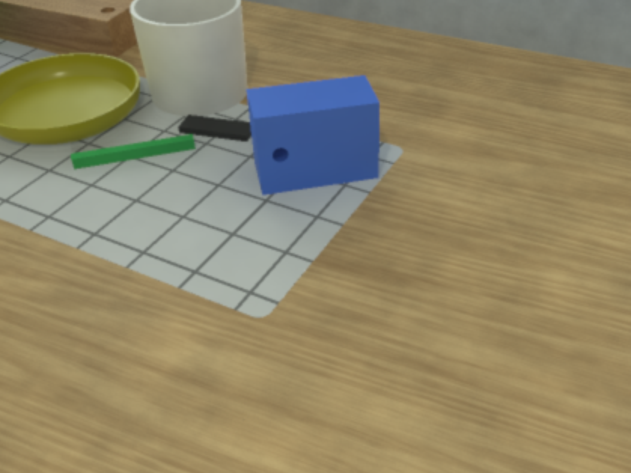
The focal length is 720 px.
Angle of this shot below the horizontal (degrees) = 40
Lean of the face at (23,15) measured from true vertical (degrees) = 0
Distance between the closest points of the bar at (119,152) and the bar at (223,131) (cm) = 1.3
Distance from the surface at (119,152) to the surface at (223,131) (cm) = 9.0
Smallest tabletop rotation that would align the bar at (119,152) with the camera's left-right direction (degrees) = 15
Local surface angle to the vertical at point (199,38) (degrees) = 1
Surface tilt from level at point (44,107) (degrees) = 0
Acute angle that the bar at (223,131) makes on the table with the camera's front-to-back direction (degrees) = 71
